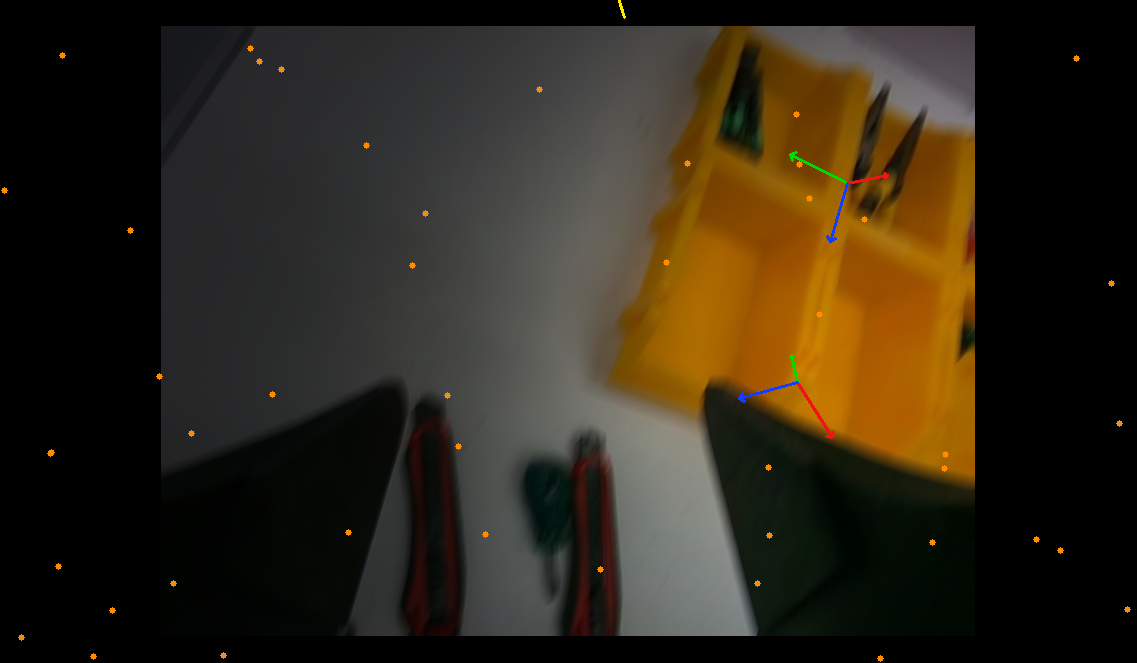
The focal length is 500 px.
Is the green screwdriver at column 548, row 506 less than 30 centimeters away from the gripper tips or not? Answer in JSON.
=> {"answer": true}
